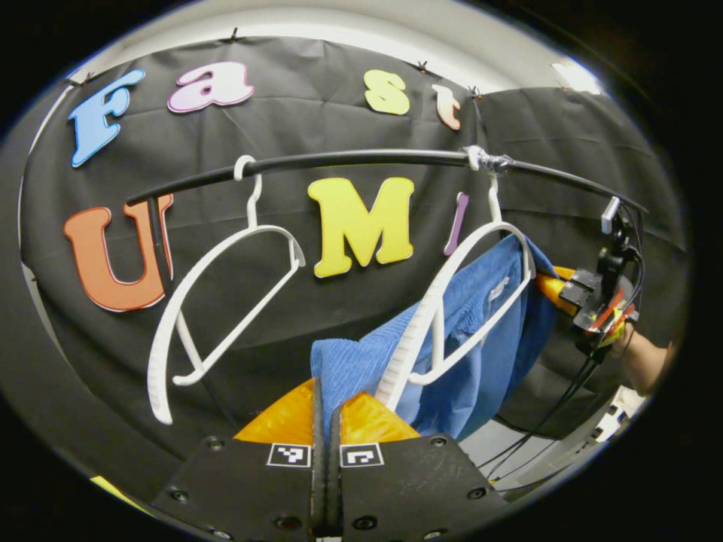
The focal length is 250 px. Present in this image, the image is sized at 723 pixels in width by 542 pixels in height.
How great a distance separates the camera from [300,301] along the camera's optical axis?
0.604 metres

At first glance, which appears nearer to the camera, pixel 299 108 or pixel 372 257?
pixel 299 108

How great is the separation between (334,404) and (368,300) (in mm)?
633

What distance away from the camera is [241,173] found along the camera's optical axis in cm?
19.8

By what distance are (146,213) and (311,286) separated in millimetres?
456

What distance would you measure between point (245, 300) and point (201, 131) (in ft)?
1.571

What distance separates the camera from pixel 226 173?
20.2 cm

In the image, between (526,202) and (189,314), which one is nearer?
(189,314)

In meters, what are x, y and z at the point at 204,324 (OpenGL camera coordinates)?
(-0.372, -0.145, -0.474)

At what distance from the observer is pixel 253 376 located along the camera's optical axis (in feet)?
1.882

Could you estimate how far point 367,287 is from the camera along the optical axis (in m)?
0.717

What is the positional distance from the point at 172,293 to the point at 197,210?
25.1 cm

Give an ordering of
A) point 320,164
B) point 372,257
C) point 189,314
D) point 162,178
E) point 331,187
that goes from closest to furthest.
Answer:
1. point 320,164
2. point 162,178
3. point 189,314
4. point 331,187
5. point 372,257

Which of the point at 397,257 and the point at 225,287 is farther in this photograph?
the point at 397,257

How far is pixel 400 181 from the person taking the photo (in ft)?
2.251

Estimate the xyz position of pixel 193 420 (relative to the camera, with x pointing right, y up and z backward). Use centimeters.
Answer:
(-53.8, -57.4, -50.1)

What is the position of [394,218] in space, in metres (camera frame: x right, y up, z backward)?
(0.102, 0.179, -0.709)

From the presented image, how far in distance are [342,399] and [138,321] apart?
0.573 meters

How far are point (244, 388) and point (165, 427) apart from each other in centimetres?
39.3

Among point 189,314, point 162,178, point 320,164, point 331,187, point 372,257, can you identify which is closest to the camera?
point 320,164

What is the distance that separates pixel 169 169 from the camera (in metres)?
0.350

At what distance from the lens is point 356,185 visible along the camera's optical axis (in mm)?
615

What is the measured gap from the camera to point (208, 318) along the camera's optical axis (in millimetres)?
478
